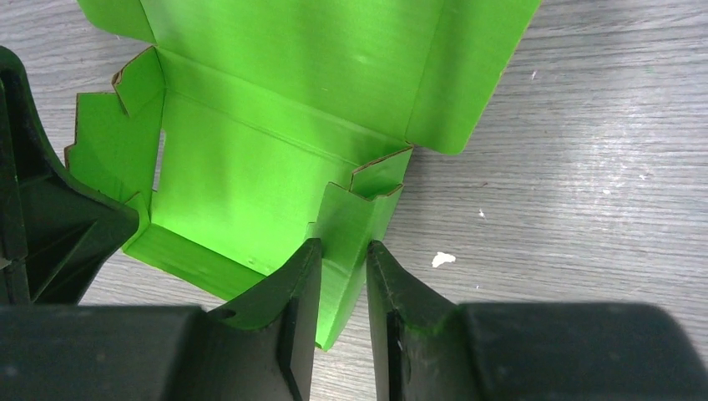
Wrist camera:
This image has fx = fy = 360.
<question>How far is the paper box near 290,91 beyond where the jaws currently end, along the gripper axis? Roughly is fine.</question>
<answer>0.04 m.</answer>
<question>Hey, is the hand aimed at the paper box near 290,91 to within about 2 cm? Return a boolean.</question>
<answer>False</answer>
